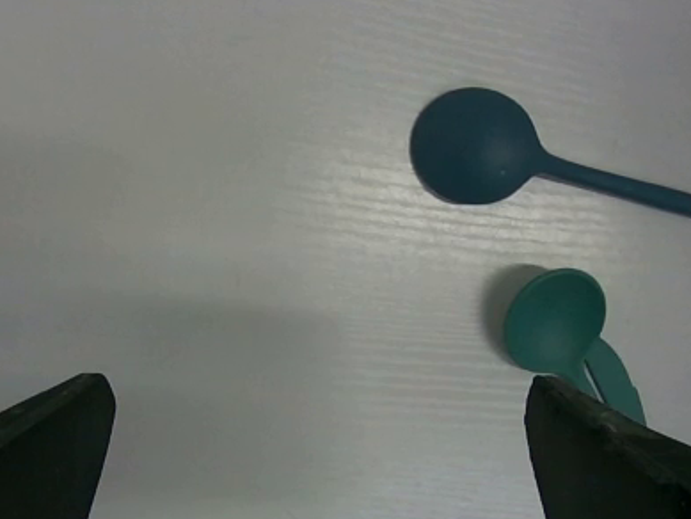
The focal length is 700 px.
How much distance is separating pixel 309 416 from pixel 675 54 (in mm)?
195

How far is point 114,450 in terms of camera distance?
0.794ft

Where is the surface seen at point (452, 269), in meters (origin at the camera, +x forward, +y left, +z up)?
(0.259, -0.040, -0.004)

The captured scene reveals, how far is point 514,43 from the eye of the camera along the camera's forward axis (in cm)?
25.7

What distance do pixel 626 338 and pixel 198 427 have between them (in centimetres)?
16.9

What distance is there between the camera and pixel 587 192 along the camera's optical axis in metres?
0.266

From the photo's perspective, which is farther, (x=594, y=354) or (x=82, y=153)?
(x=594, y=354)

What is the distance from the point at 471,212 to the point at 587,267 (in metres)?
0.052

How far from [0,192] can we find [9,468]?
0.152 m

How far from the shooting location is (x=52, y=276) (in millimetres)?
235

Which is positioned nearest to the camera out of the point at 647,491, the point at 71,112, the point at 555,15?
the point at 647,491

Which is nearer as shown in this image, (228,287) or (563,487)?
(563,487)

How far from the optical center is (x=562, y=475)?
0.125 meters

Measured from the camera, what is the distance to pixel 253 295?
24.7 centimetres

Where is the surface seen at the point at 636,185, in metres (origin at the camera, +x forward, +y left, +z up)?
(0.265, -0.110, 0.028)

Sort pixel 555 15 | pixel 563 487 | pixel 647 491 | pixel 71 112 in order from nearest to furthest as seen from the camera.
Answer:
1. pixel 647 491
2. pixel 563 487
3. pixel 71 112
4. pixel 555 15

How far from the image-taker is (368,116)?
25.0cm

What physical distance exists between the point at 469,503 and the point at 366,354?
0.244ft

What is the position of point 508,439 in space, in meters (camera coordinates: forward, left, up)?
(0.268, -0.064, -0.071)

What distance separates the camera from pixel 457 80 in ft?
0.835

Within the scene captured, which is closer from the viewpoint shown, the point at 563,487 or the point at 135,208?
the point at 563,487

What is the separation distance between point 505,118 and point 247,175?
92 mm

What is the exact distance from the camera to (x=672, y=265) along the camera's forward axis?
10.81 inches
